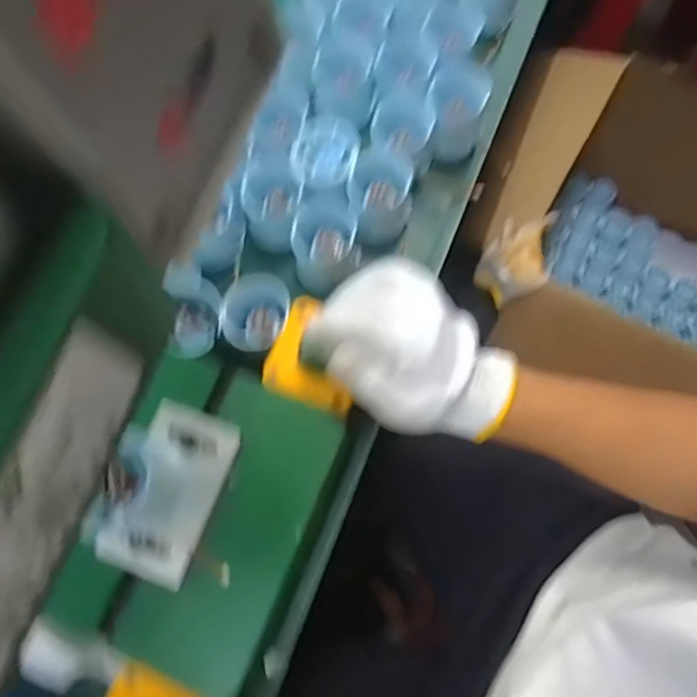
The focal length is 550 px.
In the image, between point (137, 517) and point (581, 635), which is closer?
point (137, 517)

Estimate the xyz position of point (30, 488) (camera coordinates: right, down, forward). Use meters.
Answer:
(-0.061, 0.027, 0.106)

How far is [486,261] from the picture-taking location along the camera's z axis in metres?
0.838

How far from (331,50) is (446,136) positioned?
13.1 cm

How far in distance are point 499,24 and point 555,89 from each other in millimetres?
426

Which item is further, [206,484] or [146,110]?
[206,484]

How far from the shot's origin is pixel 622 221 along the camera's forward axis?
1.172 meters

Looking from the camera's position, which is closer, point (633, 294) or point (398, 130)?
point (398, 130)

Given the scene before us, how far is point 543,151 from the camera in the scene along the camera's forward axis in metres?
0.879

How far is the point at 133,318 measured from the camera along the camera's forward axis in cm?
12.8

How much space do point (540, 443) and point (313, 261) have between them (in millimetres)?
235

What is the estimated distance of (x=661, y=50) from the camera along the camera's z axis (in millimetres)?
1627

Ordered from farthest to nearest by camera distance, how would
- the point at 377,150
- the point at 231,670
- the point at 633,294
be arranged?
the point at 633,294 → the point at 377,150 → the point at 231,670

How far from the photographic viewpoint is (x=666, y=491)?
40.3 centimetres

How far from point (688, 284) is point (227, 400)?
1076mm

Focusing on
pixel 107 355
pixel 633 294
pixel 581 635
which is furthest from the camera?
pixel 633 294

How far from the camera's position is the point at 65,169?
4.06 inches

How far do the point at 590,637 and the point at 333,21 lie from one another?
0.559m

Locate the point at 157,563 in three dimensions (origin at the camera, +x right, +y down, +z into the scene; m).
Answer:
(-0.120, 0.135, 0.348)

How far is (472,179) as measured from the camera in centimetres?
51.5

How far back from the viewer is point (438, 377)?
0.359 m

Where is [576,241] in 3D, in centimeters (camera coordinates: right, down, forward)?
(47.5, -22.3, 114.5)

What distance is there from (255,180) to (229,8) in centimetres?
33.3
